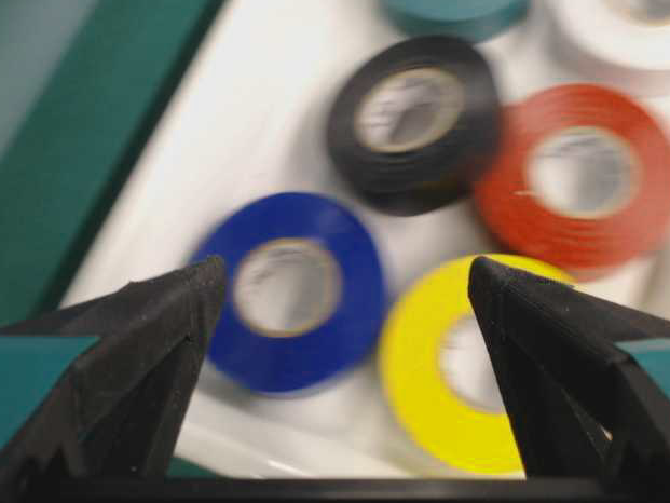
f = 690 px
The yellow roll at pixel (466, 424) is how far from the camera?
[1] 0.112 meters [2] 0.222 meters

2

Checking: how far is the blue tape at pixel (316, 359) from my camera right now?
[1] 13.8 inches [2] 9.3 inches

2

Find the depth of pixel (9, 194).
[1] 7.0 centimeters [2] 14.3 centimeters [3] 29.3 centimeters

3

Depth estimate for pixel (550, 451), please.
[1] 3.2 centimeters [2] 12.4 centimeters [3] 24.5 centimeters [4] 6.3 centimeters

2

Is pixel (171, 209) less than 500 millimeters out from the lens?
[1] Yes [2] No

1

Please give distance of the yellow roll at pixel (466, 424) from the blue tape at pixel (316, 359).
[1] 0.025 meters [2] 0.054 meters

2

